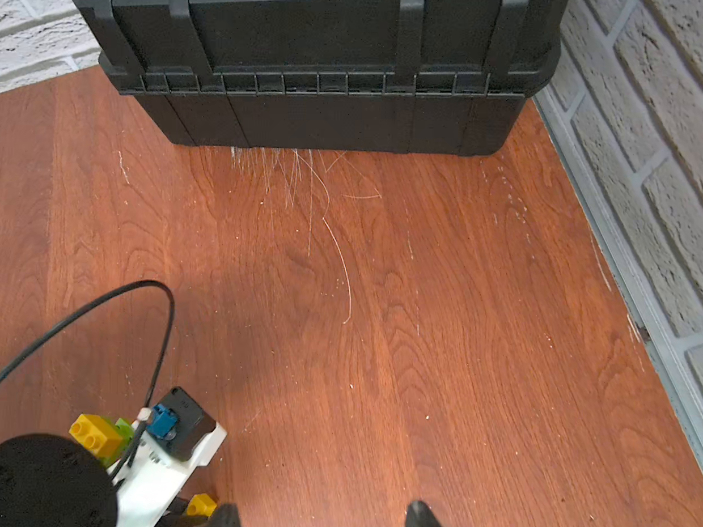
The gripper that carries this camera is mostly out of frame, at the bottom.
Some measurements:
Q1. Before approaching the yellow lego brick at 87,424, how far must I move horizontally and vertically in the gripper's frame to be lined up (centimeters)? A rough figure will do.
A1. It's 17 centimeters to the left and 10 centimeters down in the gripper's frame.

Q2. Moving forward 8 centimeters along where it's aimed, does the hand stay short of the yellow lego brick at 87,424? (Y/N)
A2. Y

